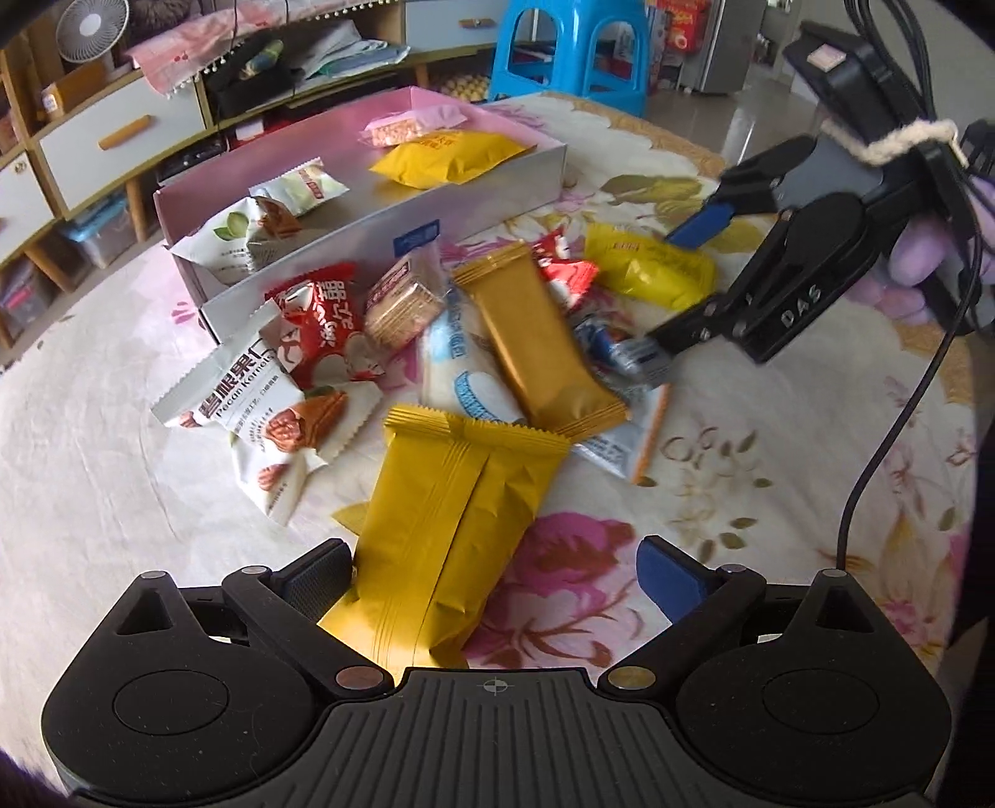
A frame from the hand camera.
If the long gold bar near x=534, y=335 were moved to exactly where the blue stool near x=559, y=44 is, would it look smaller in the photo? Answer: yes
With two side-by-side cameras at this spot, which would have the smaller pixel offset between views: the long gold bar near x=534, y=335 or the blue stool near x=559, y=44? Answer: the blue stool
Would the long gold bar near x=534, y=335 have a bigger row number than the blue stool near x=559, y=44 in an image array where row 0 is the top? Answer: yes
